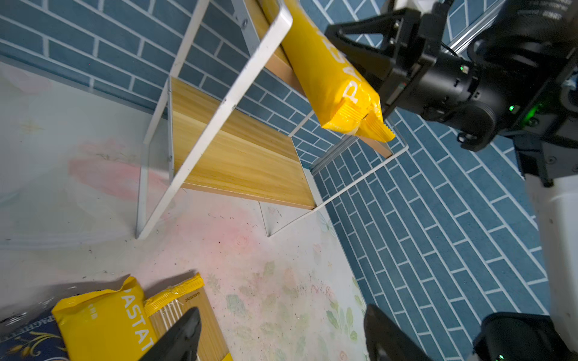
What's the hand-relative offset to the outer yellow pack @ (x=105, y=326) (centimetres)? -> 21.2 centimetres left, 15.3 centimetres down and 9.5 centimetres forward
